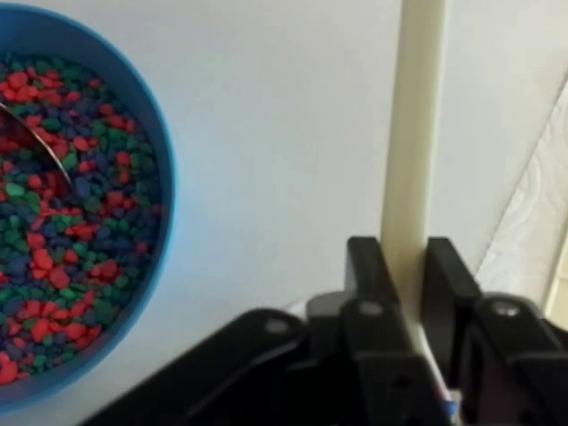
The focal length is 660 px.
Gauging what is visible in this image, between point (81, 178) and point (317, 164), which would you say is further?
point (317, 164)

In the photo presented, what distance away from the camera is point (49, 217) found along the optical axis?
297 millimetres

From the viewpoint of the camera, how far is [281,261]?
1.069 ft

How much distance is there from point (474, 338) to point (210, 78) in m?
0.250

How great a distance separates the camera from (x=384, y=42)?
34.0 cm

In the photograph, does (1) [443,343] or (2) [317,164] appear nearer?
(1) [443,343]

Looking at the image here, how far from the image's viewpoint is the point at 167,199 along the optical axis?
0.279 meters

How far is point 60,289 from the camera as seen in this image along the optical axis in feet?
0.976

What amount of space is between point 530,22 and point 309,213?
14.7 centimetres

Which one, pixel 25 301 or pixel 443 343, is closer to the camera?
pixel 443 343

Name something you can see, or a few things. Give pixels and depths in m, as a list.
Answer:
- tabletop (273, 140): 0.337 m
- white spoon (418, 93): 0.150 m

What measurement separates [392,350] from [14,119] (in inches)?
9.47

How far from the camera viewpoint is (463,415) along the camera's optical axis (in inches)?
5.20

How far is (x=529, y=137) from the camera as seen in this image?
1.066 feet

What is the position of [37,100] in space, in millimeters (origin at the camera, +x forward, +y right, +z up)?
(307, -115, 52)

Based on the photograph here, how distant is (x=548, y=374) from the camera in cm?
10.0

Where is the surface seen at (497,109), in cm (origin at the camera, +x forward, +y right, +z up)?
(32.9, 10.6, 5.1)

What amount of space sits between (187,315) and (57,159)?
9.8 cm
